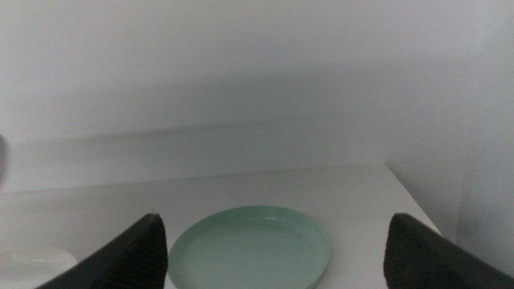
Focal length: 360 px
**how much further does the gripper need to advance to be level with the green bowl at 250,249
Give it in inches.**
11.0 in

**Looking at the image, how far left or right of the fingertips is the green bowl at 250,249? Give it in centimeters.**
Left by 1.7 cm

